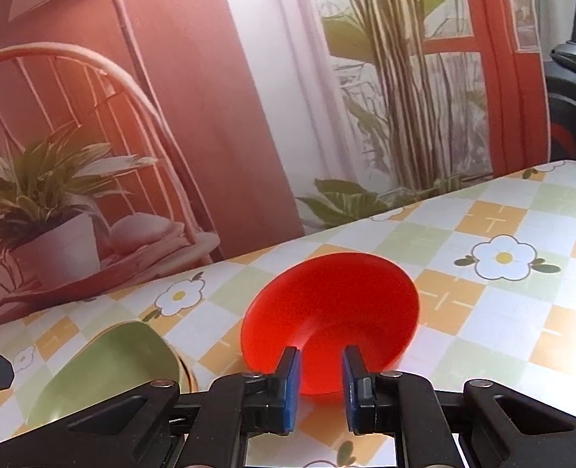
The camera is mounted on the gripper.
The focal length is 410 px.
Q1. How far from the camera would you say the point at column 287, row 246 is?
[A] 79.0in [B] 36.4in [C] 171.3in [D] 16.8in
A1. D

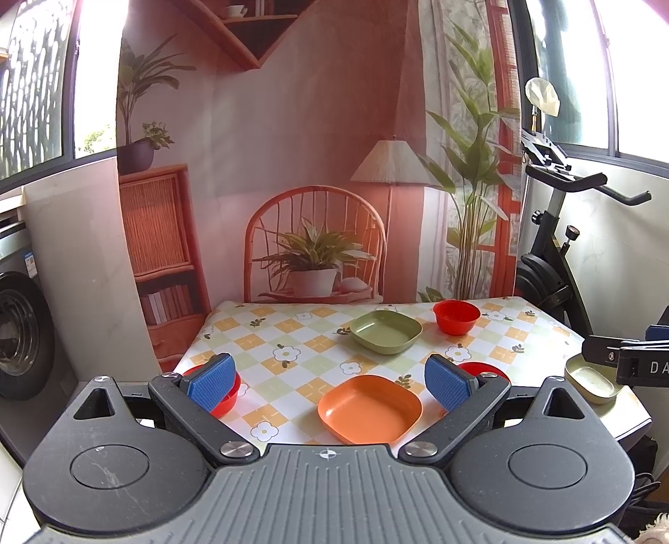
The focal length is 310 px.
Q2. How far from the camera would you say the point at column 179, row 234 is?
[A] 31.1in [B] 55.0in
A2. A

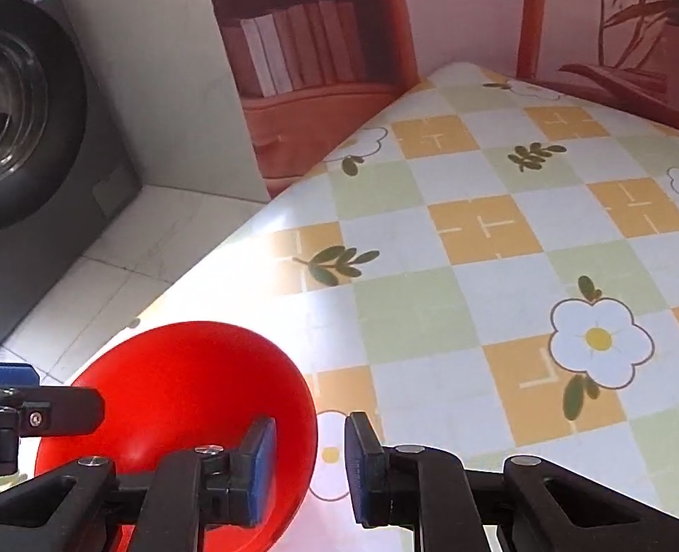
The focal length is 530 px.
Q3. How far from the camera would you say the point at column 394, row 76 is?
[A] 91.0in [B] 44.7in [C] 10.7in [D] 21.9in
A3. D

